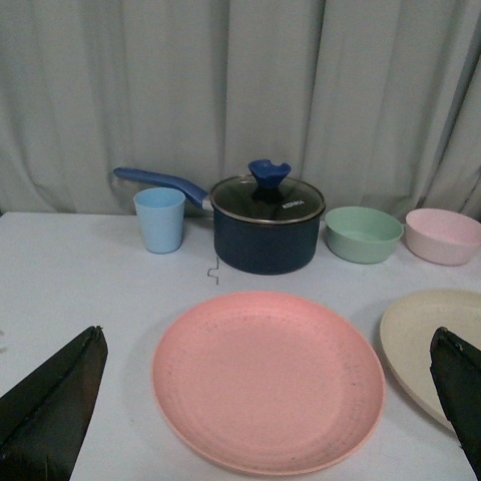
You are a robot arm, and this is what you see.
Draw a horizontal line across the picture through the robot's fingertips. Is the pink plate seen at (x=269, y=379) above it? No.
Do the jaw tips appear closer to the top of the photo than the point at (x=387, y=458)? Yes.
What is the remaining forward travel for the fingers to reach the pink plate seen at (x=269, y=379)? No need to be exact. Around 22 centimeters forward.
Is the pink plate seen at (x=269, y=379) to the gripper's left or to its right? I'm going with right.
